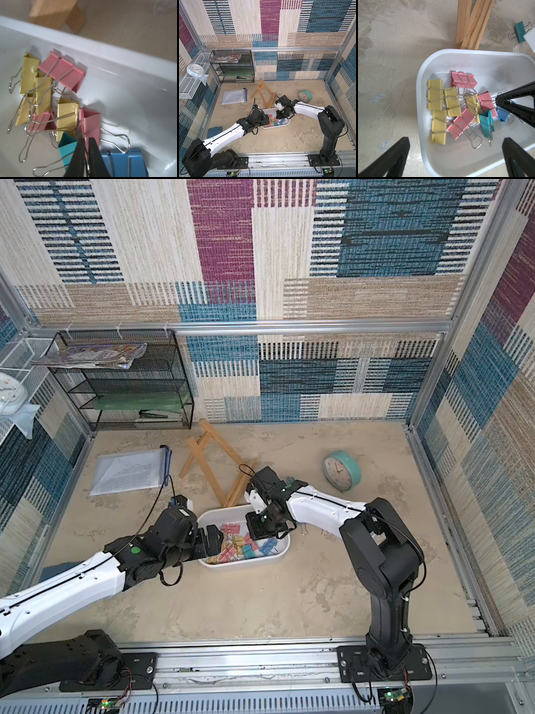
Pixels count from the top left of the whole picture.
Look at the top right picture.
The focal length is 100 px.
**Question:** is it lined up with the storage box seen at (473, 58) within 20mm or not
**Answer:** no

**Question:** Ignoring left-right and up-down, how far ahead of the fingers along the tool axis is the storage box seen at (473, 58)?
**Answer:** approximately 107mm

